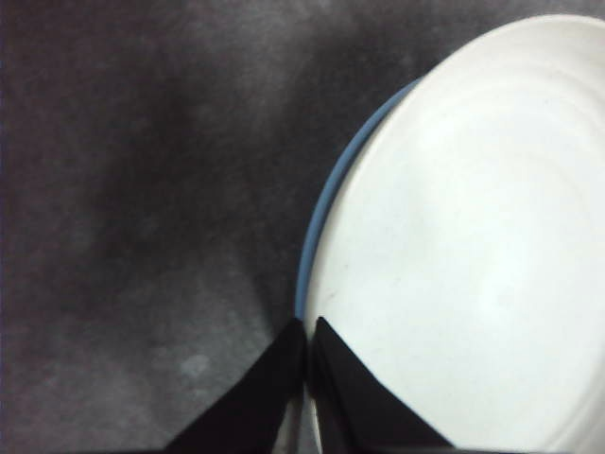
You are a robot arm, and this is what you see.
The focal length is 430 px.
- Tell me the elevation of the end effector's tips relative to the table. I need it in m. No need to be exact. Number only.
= 0.04
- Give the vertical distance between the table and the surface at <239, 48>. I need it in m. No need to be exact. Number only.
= 0.00
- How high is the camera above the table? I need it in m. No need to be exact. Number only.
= 0.16
